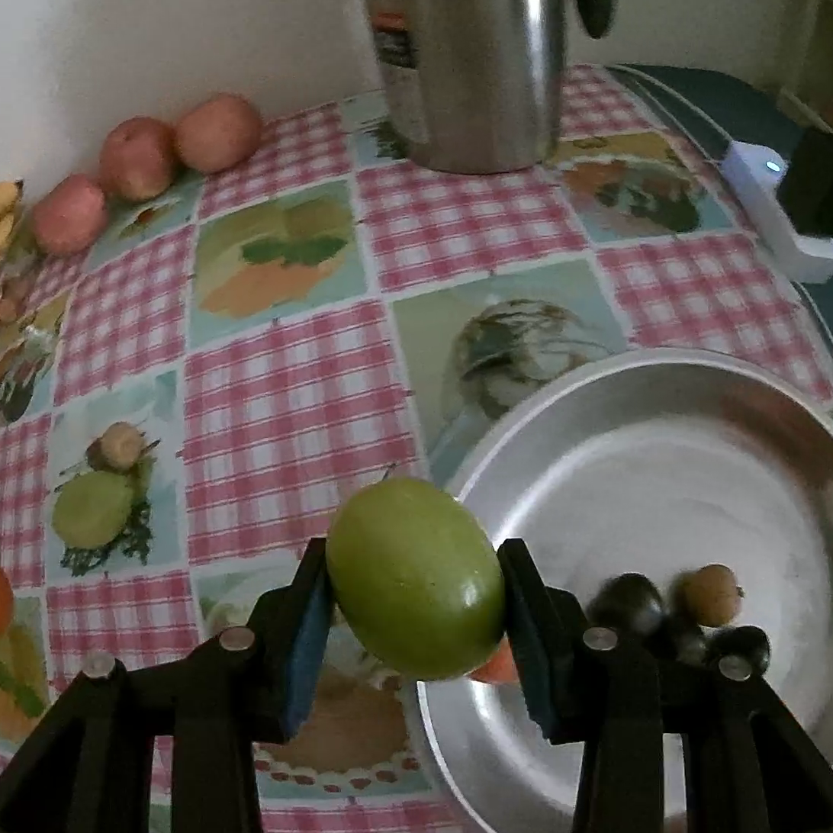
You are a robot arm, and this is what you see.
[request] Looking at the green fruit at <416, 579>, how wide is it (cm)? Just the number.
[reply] 3.7
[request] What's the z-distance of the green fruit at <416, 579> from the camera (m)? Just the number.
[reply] 0.090
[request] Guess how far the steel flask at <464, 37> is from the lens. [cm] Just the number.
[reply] 18.8
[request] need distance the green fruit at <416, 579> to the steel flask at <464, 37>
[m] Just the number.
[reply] 0.266
